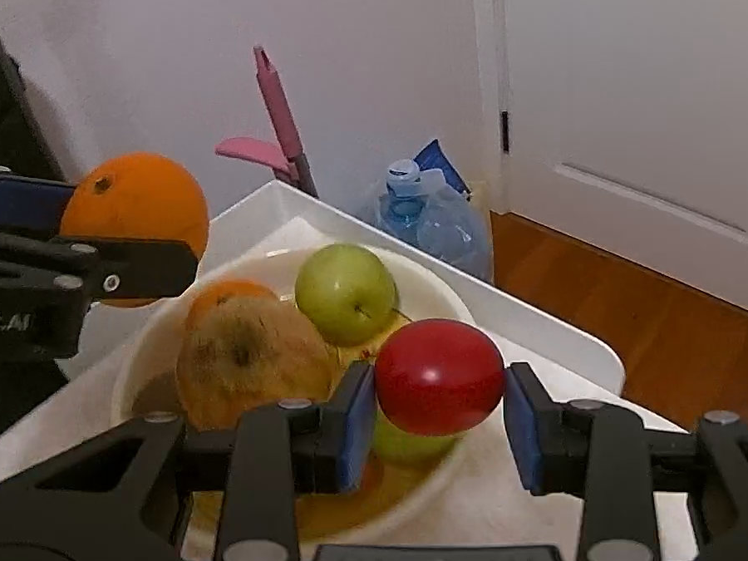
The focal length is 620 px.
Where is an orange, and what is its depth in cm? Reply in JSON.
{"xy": [134, 197], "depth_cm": 19.3}
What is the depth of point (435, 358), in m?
0.136
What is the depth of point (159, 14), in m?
0.785
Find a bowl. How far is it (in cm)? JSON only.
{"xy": [143, 385], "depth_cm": 32.0}
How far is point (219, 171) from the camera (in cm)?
97.3
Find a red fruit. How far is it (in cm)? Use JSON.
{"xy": [438, 370], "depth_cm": 13.5}
